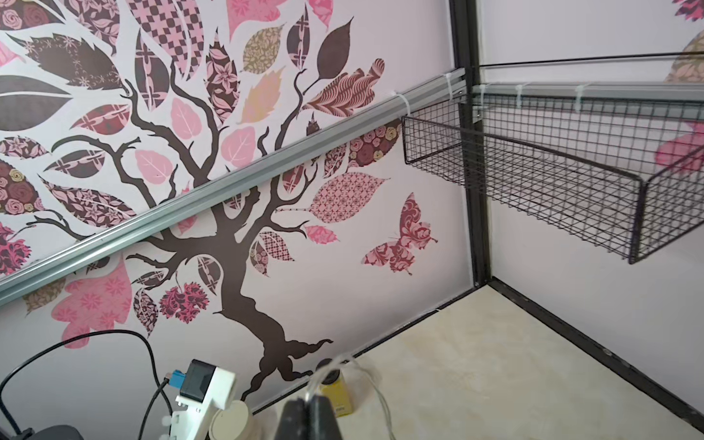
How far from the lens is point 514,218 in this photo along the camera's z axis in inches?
28.51

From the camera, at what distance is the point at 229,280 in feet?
1.966

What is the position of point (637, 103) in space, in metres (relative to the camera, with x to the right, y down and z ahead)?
(0.328, -0.125, 0.436)

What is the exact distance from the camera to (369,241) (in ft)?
2.320

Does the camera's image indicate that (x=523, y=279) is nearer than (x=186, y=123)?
No

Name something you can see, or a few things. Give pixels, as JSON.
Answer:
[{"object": "string lights", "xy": [392, 436]}]

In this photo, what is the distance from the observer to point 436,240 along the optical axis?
78.8 cm

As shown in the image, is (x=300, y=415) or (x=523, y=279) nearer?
(x=300, y=415)

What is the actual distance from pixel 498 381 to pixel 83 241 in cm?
73.9

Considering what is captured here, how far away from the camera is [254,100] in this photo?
1.693 feet

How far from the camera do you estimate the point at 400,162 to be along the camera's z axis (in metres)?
0.676

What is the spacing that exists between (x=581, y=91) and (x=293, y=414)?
549 mm

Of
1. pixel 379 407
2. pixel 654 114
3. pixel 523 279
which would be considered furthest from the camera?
pixel 523 279

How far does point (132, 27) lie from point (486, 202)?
2.371 ft

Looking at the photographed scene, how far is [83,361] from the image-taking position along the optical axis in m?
0.526

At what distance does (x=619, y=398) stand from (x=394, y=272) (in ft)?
1.339

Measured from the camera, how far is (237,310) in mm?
628

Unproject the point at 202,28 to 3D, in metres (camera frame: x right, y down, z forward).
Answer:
(-0.217, -0.257, 0.455)
